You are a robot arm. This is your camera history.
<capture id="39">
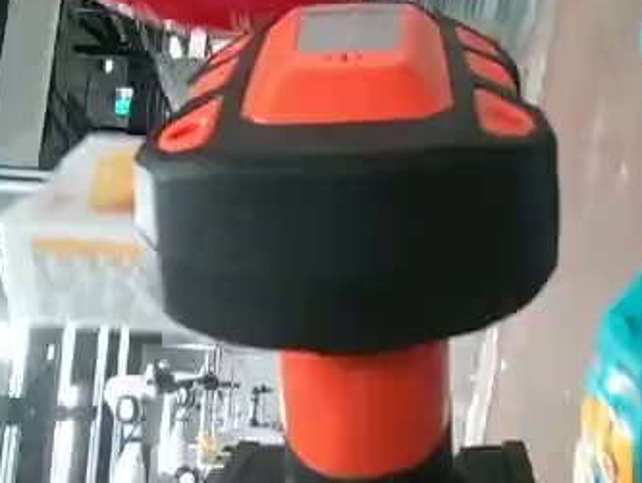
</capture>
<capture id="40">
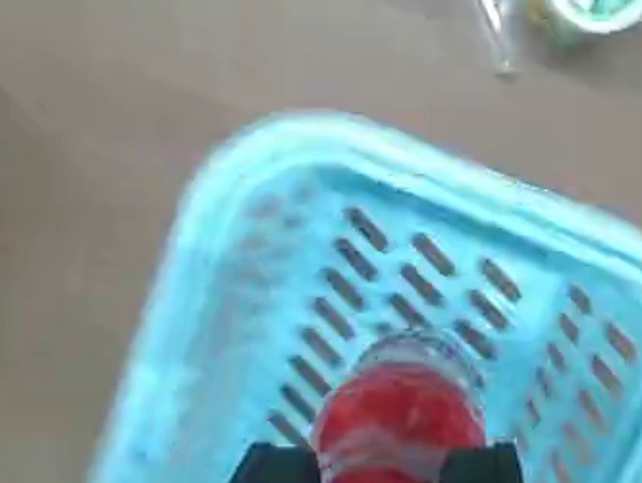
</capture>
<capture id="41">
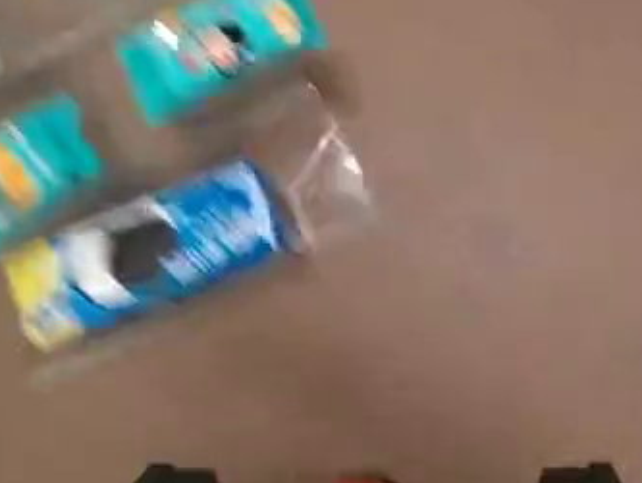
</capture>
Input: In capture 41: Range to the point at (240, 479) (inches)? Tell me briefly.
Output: 22.7 inches from the camera.
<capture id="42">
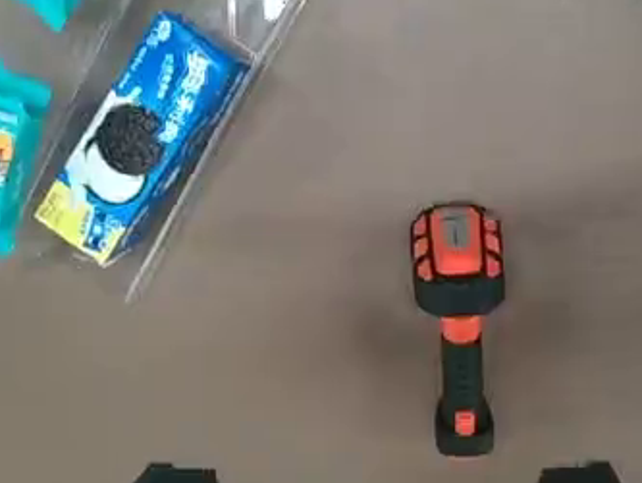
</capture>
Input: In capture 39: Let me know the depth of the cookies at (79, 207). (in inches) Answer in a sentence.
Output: The cookies at (79, 207) sit about 10.0 inches away.
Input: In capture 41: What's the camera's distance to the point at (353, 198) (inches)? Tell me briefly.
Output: About 22.4 inches from the camera.
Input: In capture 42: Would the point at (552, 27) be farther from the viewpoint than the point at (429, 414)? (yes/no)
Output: No.
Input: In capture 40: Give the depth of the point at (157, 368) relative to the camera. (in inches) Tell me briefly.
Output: Around 13.2 inches.
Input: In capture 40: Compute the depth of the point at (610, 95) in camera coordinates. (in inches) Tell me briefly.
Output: About 17.8 inches from the camera.
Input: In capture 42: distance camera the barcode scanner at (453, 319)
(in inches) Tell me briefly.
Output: Depth: 21.7 inches.
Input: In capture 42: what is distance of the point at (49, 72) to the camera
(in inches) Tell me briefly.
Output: Close to 24.7 inches.
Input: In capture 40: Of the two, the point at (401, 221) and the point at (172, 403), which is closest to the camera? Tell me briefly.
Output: Closer: the point at (172, 403)
